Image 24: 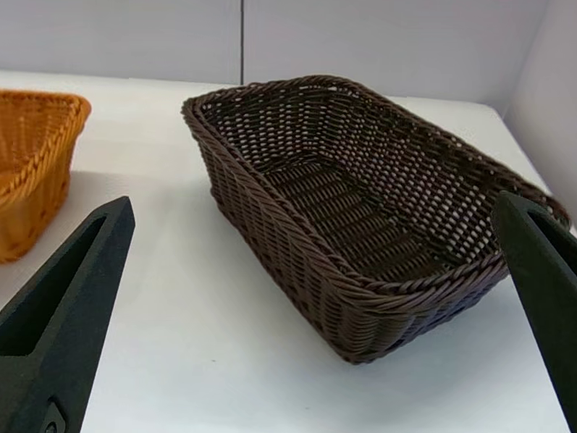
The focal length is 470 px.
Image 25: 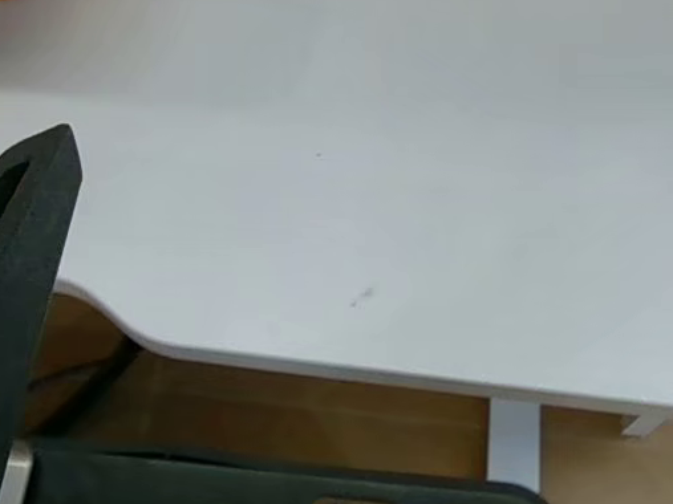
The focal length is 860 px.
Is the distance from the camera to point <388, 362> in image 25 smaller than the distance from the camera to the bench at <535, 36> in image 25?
yes
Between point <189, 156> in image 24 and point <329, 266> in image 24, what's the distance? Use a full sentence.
The actual distance between point <189, 156> in image 24 and point <329, 266> in image 24 is close to 301 millimetres.
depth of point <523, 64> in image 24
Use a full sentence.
Along the camera's viewing axis, point <523, 64> in image 24 is 653 millimetres out.
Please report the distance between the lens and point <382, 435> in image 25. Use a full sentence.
The distance between the camera and point <382, 435> in image 25 comes out to 920 millimetres.
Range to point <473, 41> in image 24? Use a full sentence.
The camera is separated from point <473, 41> in image 24 by 636 millimetres.
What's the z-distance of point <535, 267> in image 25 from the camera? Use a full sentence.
The camera sees point <535, 267> in image 25 at a depth of 397 millimetres.
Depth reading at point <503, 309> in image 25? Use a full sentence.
From the lens, point <503, 309> in image 25 is about 388 millimetres away.
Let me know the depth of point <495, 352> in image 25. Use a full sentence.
The depth of point <495, 352> in image 25 is 379 millimetres.
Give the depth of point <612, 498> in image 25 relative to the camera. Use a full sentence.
The camera is separated from point <612, 498> in image 25 by 910 millimetres.
